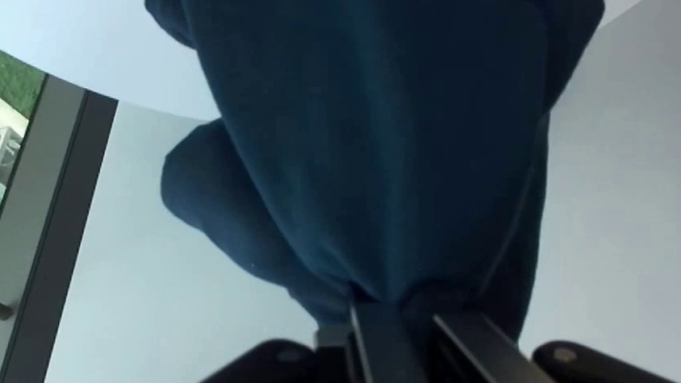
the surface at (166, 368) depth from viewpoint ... 115.7cm
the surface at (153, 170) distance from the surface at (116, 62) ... 68.0cm
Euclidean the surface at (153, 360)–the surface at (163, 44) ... 70.4cm
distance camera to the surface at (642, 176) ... 107.9cm
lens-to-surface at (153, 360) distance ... 117.6cm
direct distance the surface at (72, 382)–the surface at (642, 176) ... 118.1cm
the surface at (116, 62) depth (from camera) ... 79.2cm
